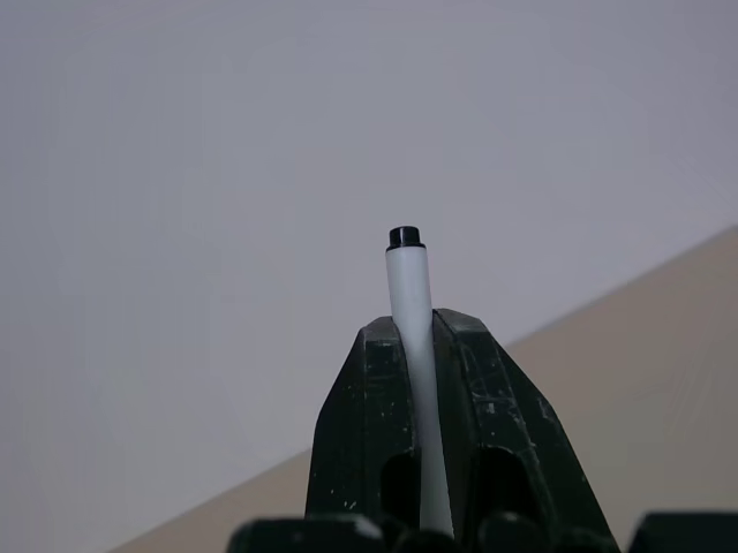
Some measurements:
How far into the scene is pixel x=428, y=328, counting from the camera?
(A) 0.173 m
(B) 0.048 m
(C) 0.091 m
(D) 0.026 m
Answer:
C
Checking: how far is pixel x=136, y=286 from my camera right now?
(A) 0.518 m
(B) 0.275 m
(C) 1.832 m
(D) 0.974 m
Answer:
A
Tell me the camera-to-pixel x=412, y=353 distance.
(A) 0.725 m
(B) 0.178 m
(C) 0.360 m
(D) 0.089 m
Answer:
D
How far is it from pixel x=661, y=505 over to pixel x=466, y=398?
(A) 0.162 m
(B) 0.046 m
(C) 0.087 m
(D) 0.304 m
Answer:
D
